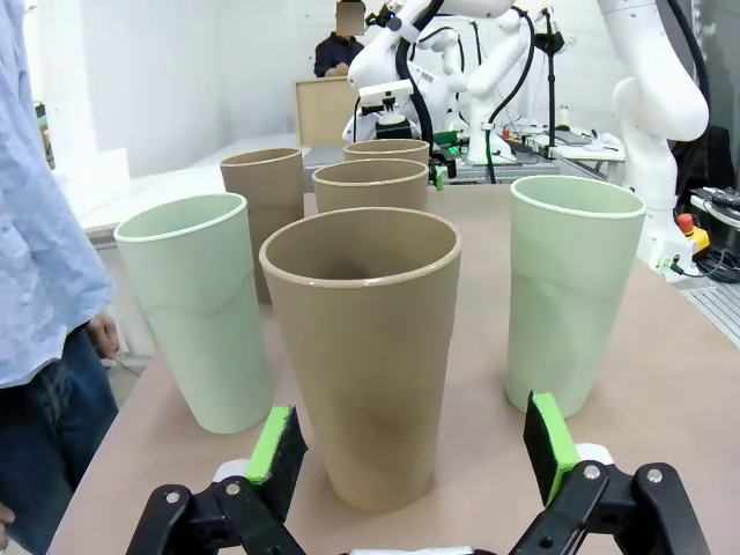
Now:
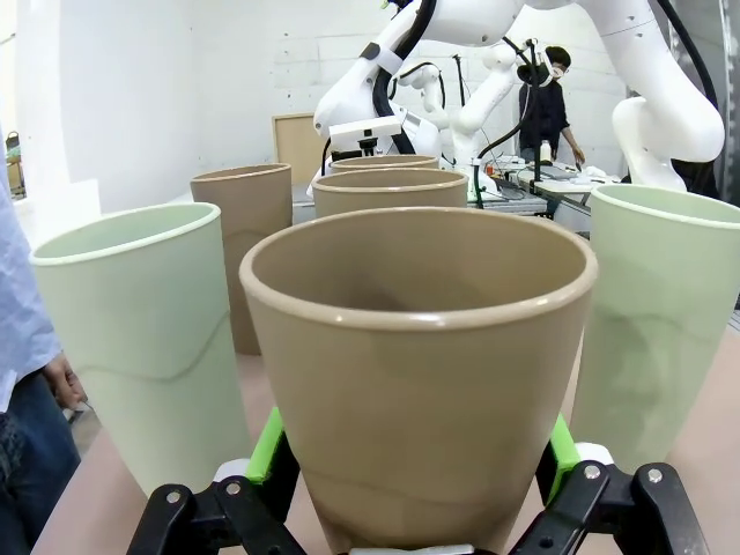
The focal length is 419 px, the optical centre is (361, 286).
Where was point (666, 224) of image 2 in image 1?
[557, 217]
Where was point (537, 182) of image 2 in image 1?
[551, 147]
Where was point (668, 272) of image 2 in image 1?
[561, 251]
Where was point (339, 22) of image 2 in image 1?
out of view
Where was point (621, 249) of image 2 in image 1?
[528, 233]
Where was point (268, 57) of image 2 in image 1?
[289, 21]
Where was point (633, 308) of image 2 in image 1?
[538, 276]
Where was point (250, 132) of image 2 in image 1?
[272, 94]
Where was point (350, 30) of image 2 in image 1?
out of view
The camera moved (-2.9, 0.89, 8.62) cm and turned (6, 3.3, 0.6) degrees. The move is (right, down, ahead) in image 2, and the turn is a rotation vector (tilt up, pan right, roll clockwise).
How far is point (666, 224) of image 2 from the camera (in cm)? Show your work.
Match in image 1: (557, 217)
Lens distortion: too large to triangulate
Depth by eye ~ 14.0 cm
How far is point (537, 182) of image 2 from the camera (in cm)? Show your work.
Match in image 1: (551, 147)
Lens distortion: too large to triangulate
Depth by eye ~ 158.8 cm
